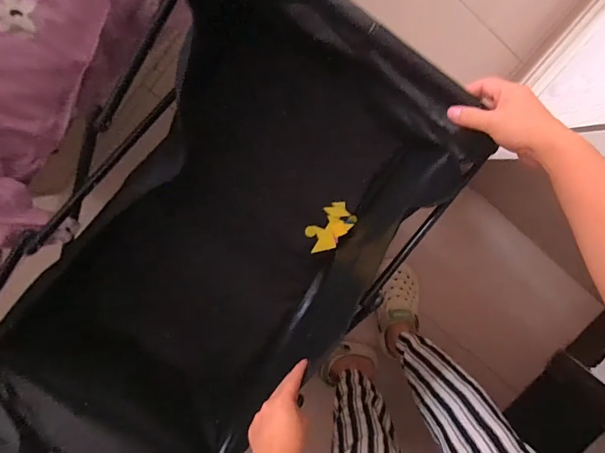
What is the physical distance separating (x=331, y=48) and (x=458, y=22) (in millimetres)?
469

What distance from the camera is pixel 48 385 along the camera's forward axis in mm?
589

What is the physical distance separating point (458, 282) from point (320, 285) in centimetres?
43.9

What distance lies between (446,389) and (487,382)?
17.78 inches

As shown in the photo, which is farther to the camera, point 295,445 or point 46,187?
point 46,187

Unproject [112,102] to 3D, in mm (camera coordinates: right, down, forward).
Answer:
(-238, -156, 501)

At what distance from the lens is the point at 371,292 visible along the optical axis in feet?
1.73

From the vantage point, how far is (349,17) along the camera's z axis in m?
0.41

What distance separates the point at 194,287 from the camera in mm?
679

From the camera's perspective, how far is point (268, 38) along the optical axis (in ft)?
2.06

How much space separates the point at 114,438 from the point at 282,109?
1.936 feet

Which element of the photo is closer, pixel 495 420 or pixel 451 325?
pixel 495 420

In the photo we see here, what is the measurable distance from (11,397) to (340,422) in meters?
0.53

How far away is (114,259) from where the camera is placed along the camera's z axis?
24.17 inches

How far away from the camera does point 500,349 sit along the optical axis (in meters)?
0.96

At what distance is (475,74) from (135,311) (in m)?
0.92

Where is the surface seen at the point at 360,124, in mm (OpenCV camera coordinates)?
(105, -183, 681)

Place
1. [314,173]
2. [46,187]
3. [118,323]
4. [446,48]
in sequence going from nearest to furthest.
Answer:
[46,187] → [118,323] → [314,173] → [446,48]

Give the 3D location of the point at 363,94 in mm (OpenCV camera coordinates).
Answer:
(107, -230, 657)

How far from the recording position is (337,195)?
73.0cm

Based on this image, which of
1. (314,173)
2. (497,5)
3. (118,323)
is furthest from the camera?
(497,5)

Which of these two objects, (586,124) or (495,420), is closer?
(586,124)

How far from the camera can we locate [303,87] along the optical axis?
0.67 meters
